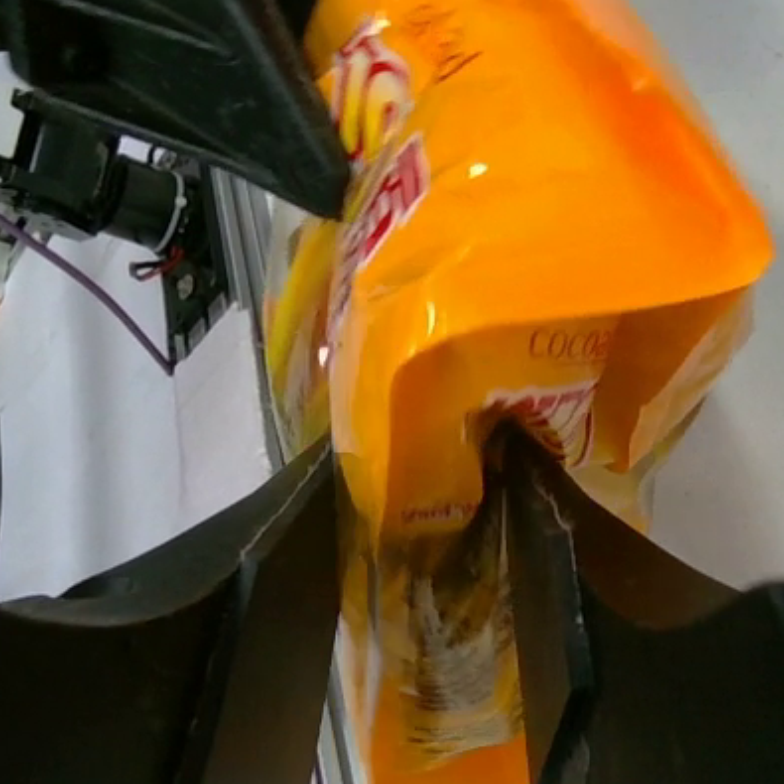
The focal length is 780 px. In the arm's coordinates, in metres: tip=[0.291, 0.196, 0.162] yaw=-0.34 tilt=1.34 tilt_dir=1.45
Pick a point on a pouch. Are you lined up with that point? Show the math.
Pouch: at (522, 229)
Going straight down, the gripper lands at: (751, 534)
Error right in the image ≈ 0.041 m (as if seen from straight overhead; perspective puts the point's pixel left of the landing spot)
Error up in the image ≈ 0.022 m
Image right, in the arm's axes = (cos(yaw), sin(yaw)) = (cos(-0.34), sin(-0.34)) = (0.943, -0.333)
Image up, in the arm's axes = (-sin(yaw), cos(yaw)) = (0.333, 0.943)
Move = error right * image right + error up * image up = 0.041 * (0.943, -0.333) + 0.022 * (0.333, 0.943) = (0.046, 0.007) m
New position = tip + move = (0.291, 0.196) + (0.046, 0.007) = (0.337, 0.203) m
Distance to move = sqrt(0.046^2 + 0.007^2) = 0.047 m
Lined up (within 0.02 m)? 0.047 >= 0.02, so no
